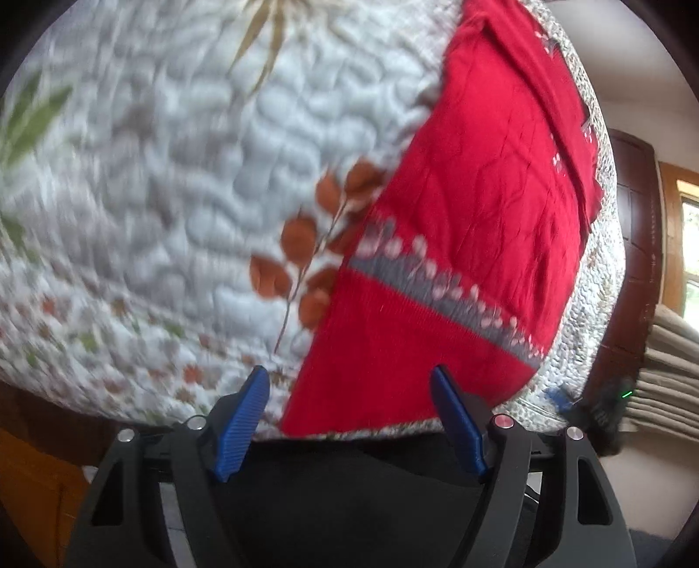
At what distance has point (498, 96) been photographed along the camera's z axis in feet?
0.538

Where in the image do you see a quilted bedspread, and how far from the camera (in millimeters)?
(166,184), 96 millimeters

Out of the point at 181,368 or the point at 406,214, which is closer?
the point at 181,368

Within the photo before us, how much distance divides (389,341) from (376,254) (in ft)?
0.220

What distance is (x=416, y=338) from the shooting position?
0.206 metres

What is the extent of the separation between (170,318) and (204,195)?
0.224 feet

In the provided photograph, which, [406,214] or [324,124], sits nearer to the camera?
[324,124]

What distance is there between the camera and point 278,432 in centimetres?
18.2

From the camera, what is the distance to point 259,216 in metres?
0.125

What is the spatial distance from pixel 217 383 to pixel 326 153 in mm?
150

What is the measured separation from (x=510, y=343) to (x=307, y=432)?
0.843 ft

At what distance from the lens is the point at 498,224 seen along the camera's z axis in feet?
0.675

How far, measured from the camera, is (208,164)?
0.336 feet

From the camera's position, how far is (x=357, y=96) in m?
0.121

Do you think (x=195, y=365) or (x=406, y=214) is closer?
(x=195, y=365)

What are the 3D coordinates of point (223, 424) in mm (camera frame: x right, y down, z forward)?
(-41, 42, 74)

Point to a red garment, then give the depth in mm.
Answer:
[459,244], 193 mm

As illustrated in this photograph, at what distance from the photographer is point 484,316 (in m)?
0.242

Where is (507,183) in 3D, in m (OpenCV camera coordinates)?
(0.144, -0.102, 0.195)
